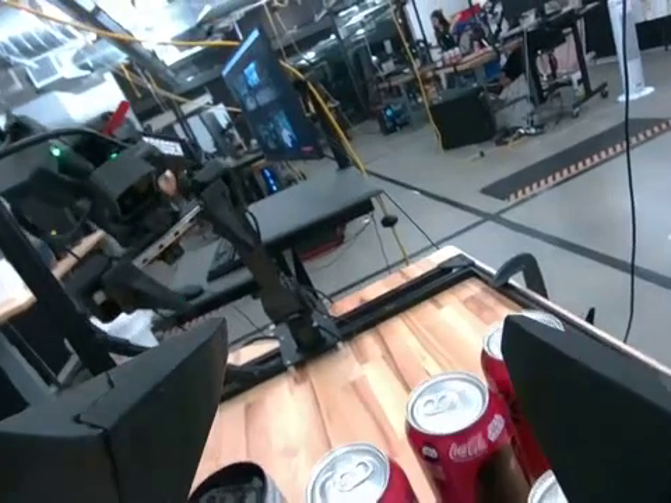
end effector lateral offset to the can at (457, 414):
right 7 cm
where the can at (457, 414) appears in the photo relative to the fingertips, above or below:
below
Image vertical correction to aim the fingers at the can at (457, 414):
down
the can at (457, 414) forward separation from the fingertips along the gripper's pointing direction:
13 cm
